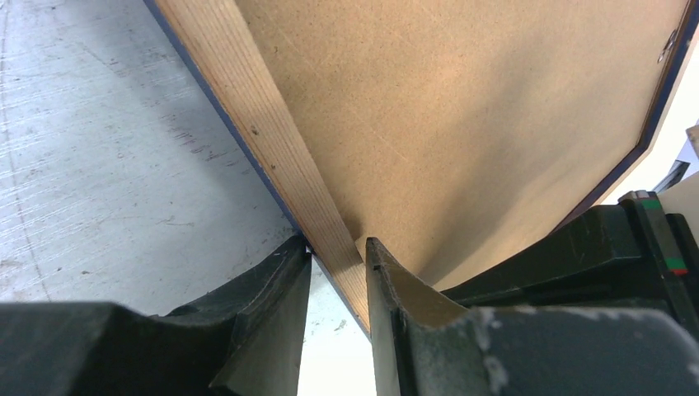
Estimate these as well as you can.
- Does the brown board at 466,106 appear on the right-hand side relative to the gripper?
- yes
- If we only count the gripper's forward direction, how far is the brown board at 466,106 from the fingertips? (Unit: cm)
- 5.4 cm
